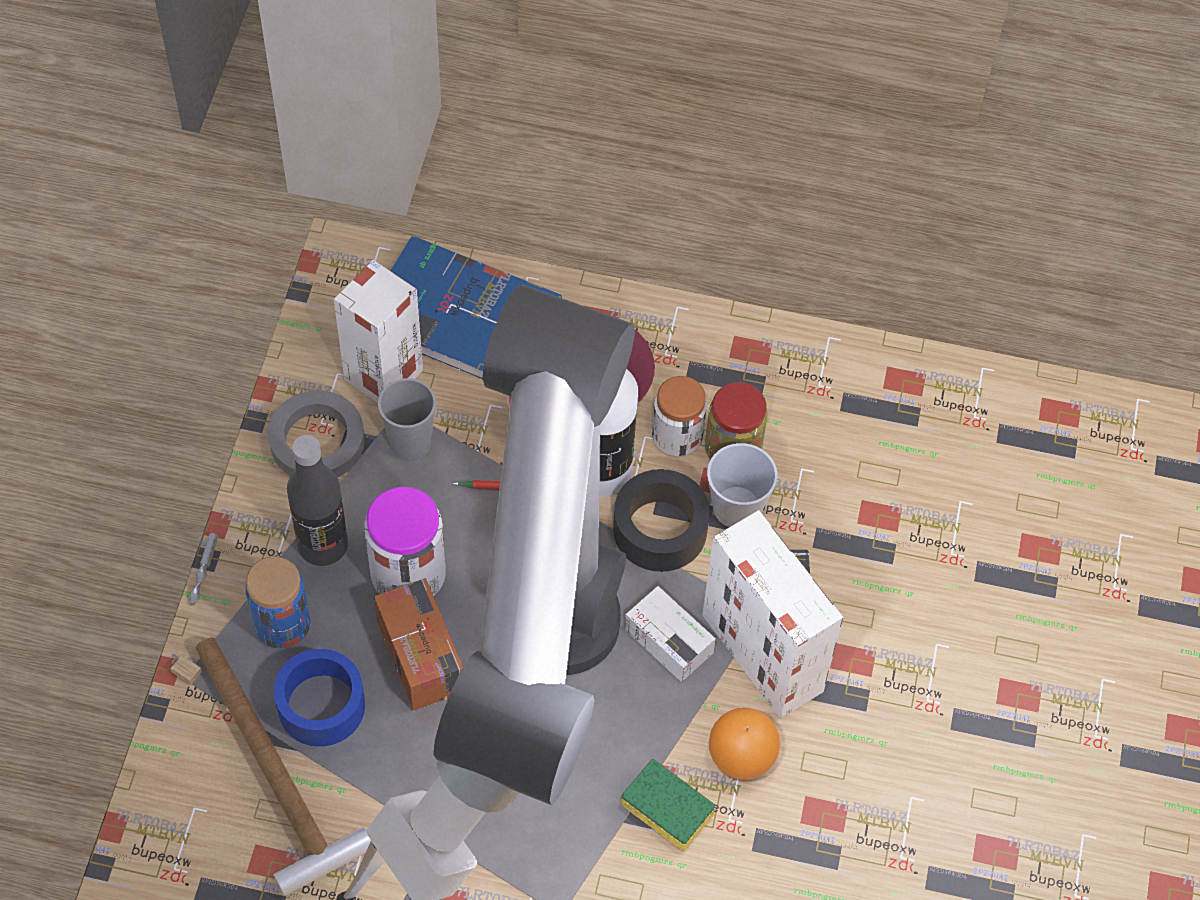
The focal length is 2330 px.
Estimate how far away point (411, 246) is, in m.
2.954
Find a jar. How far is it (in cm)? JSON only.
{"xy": [404, 540], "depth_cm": 260.6}
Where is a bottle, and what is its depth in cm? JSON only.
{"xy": [316, 505], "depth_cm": 262.3}
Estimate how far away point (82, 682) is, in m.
3.615
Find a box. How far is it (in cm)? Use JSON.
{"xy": [770, 614], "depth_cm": 251.7}
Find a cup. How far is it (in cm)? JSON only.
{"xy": [408, 417], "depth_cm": 282.2}
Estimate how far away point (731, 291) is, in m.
4.006
